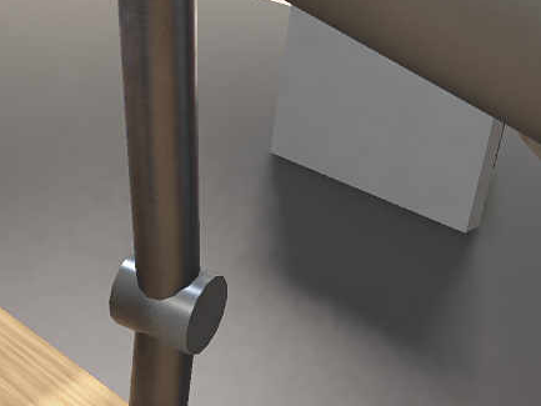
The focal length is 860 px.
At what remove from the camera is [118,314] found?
0.581 m

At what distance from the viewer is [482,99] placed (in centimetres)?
25.7

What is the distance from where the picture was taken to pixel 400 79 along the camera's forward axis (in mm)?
2831

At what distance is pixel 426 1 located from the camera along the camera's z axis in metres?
0.228

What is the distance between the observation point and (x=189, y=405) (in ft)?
6.040
